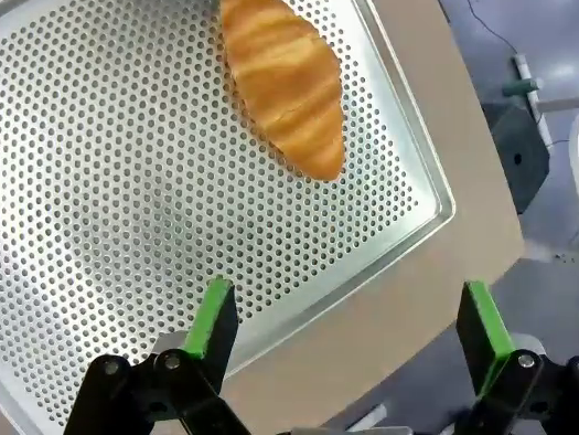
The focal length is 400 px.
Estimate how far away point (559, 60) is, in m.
1.818
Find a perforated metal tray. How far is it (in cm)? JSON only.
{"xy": [138, 187], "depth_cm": 22.8}
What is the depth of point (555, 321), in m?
2.078
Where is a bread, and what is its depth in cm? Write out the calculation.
Location: (282, 64)
Opposite edges: (244, 101), (334, 56)
Apparent span = √((334 − 244)² + (101 − 56)²) = 101 px
Physical span ≈ 6.0 cm
Distance from the camera = focal length × physical span ÷ apparent span = 400 × 6.0 ÷ 101 = 23.8 cm
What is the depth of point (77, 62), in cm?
20.1
